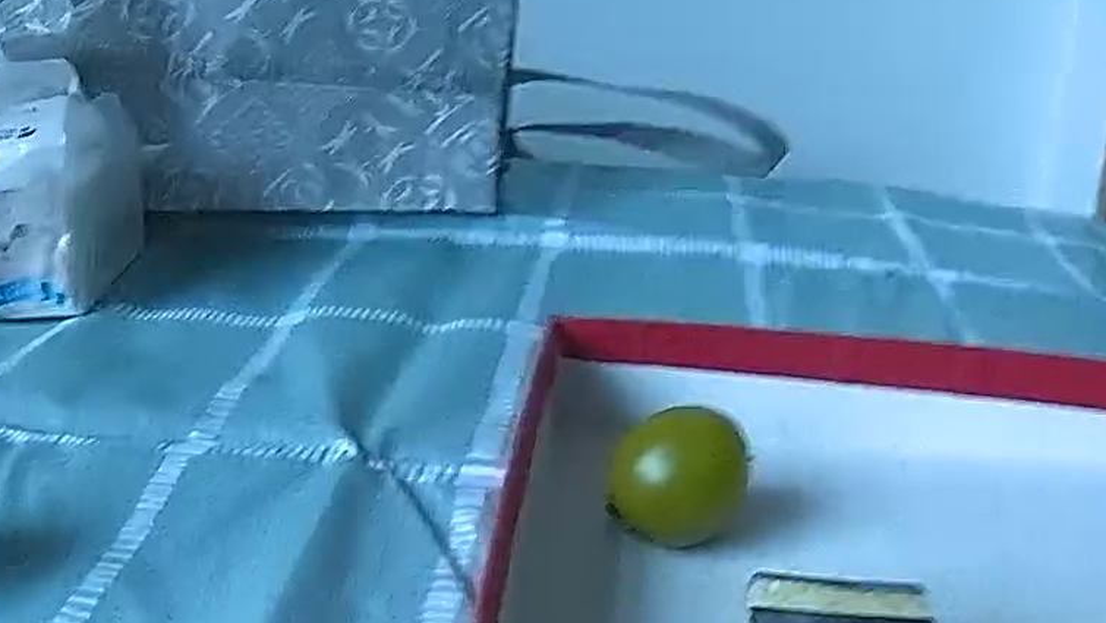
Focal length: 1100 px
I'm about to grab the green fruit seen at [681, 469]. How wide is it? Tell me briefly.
1.3 inches, roughly.

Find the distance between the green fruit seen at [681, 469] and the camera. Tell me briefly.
Its depth is about 10.4 inches.

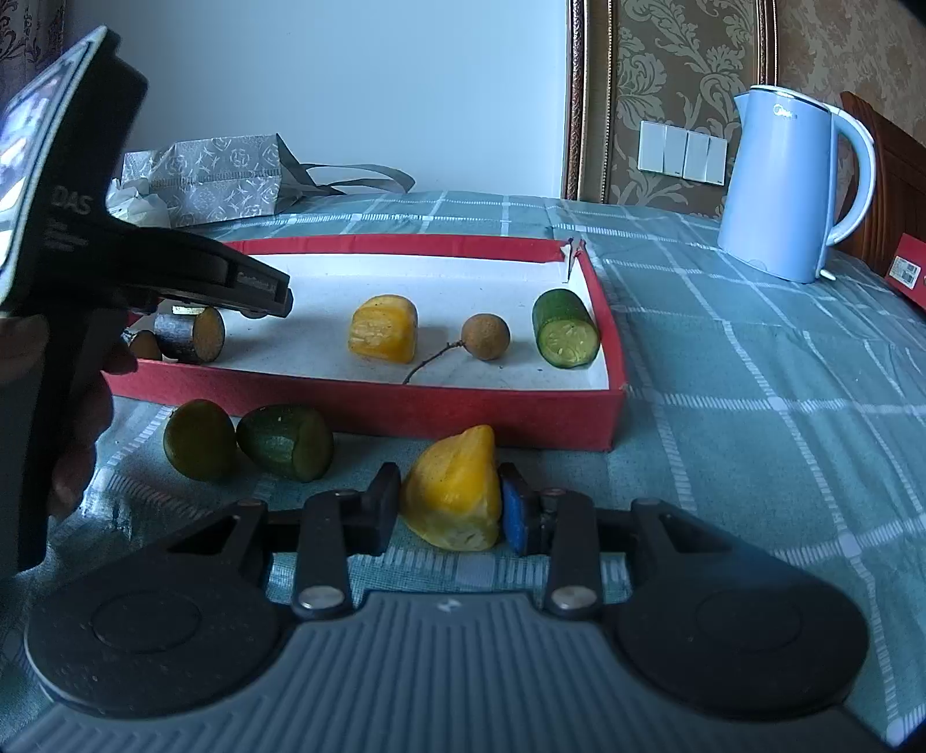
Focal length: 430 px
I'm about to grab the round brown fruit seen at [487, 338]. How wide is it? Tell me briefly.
1.1 inches, roughly.

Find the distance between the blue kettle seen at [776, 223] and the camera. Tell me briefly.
Its depth is about 14.9 inches.

